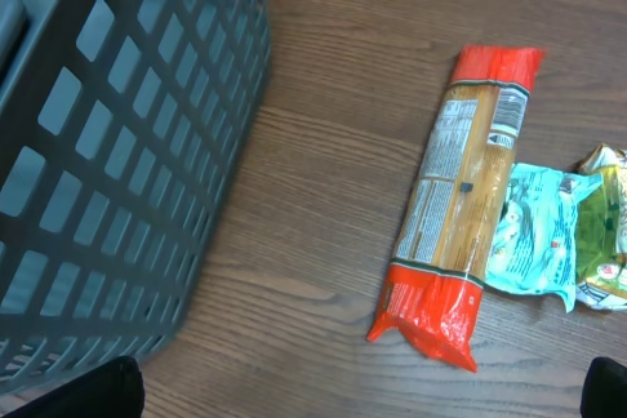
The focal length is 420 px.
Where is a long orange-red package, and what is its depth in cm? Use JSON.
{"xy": [432, 290], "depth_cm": 33.0}
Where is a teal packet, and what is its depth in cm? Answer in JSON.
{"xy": [532, 257], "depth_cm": 34.0}
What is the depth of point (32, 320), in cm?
18.1
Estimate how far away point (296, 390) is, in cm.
34.9
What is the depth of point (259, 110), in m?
0.430
